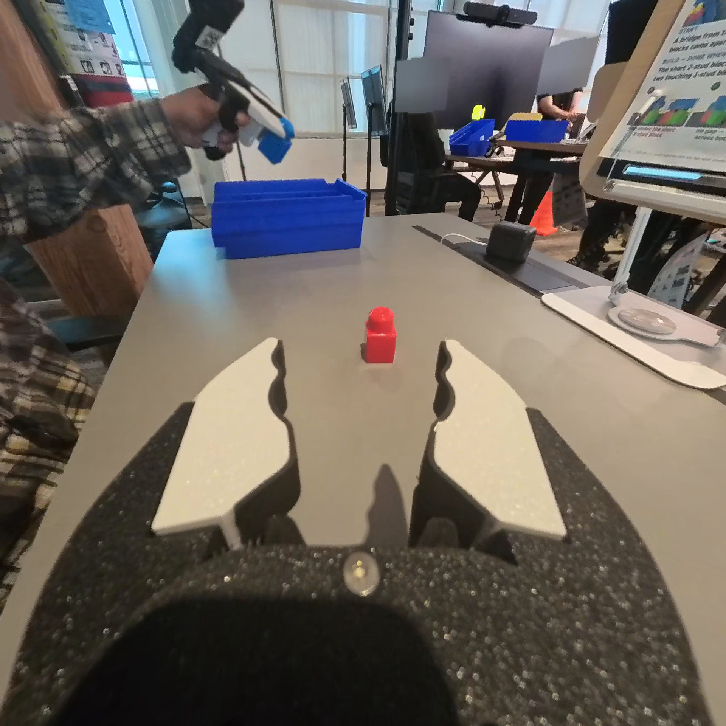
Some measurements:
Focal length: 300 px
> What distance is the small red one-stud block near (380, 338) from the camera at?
320 mm
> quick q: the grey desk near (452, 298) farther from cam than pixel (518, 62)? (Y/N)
N
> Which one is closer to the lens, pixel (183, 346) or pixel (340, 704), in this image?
Pixel (340, 704)
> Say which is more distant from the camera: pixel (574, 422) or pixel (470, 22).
Pixel (470, 22)
